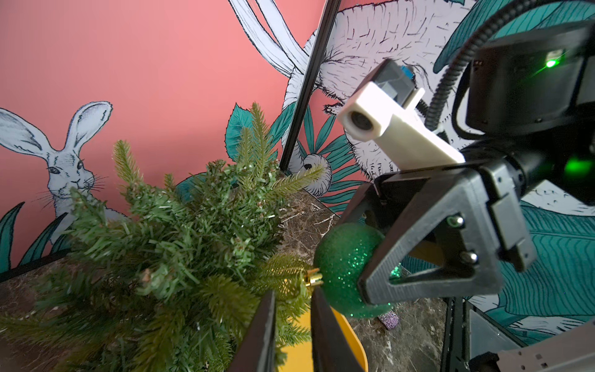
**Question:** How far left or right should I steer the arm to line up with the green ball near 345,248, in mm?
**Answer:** 32 mm right

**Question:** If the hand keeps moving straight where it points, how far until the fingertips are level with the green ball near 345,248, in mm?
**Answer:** ~30 mm

